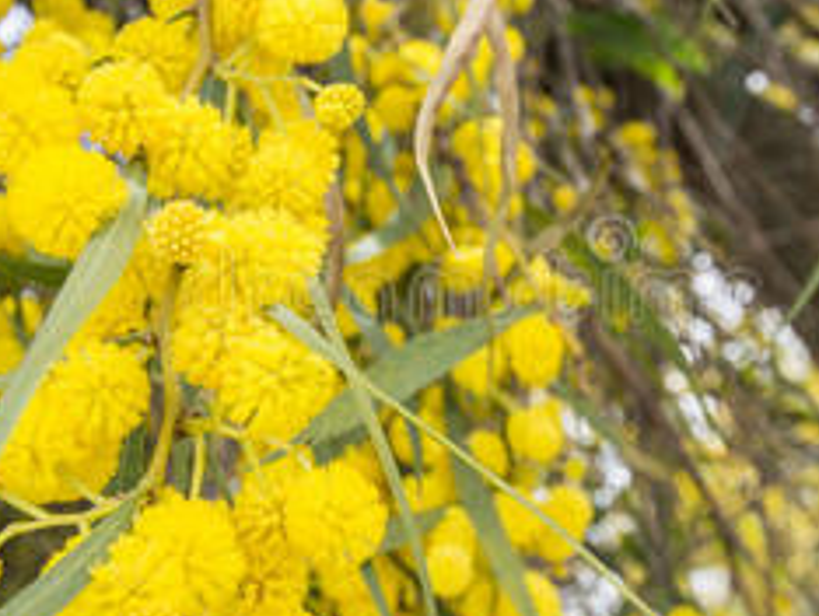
**How far back from the lens is the fluffy flower ball at (64, 197)? (Unit: inches)**
7

**What is the distance between the camera and the spot at (176, 117)? (Unit: inches)**
7

**Please tell me the depth of the green leaf at (386, 467) as seen from the camera. (Unit: inches)**
6

**Please tell me the depth of the yellow pompom flower at (176, 558) as seen from the camera. (Unit: inches)**
6

